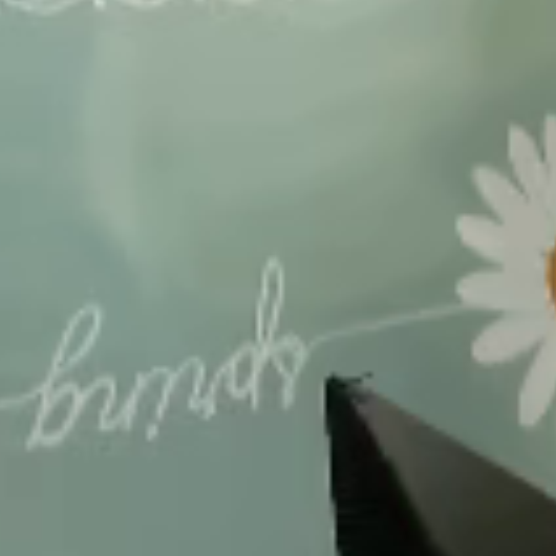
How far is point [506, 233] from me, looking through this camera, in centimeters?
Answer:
Maybe 44.9 cm.
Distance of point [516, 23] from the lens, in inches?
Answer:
Approximately 18.3 in.
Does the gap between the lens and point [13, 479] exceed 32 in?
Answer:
no
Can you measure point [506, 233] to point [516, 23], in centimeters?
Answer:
Roughly 7.9 cm in a straight line.
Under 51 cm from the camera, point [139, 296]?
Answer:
yes
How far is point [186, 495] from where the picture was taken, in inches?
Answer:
I'd say 14.7 in.
